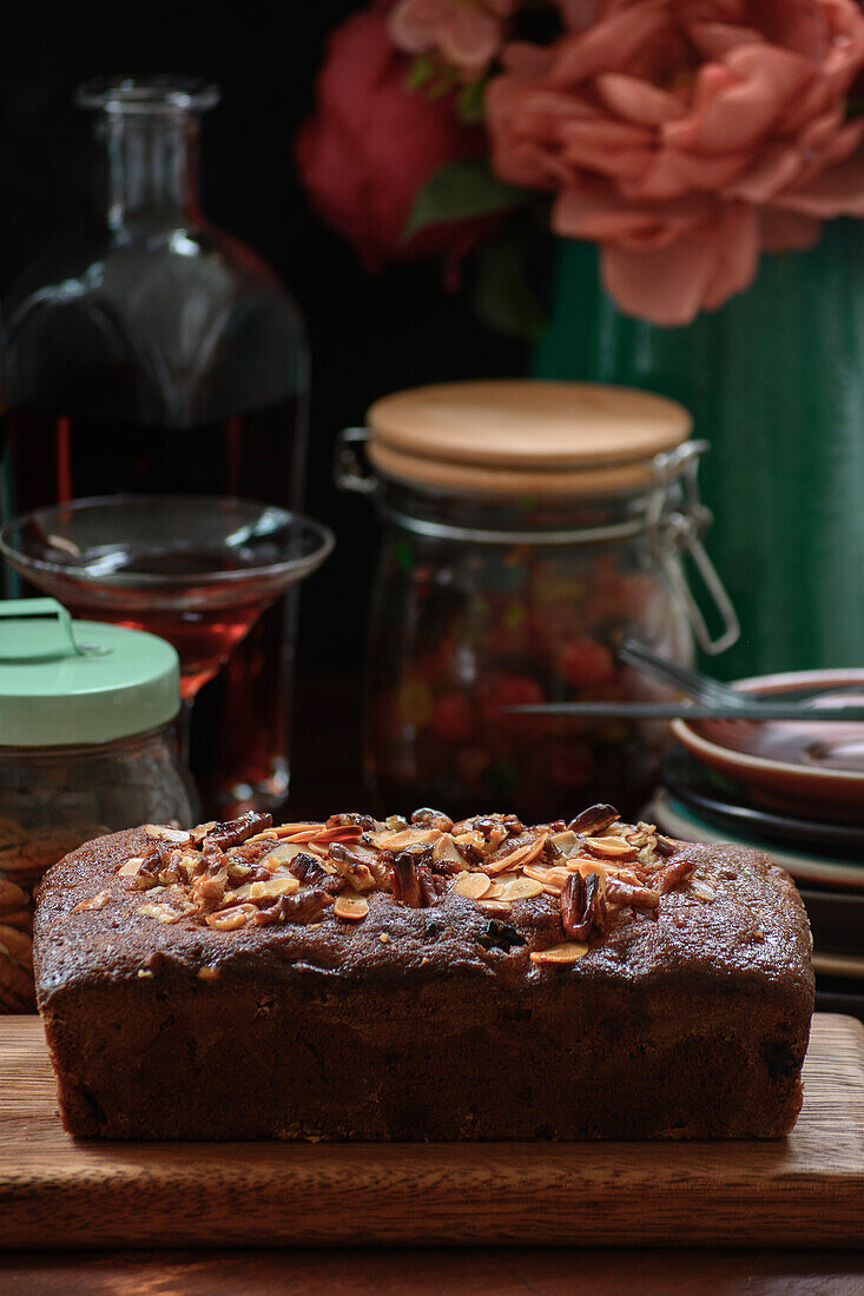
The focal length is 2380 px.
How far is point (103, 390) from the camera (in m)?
0.869
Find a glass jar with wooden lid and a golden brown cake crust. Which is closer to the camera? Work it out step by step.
Glass jar with wooden lid: at (523, 590), depth ≈ 84.3 cm
Golden brown cake crust: at (424, 1011), depth ≈ 64.5 cm
Compare the depths: 64.5 < 84.3
Answer: golden brown cake crust
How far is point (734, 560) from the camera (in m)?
0.932
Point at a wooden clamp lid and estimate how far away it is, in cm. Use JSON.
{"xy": [525, 436], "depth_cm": 83.0}
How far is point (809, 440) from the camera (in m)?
0.910
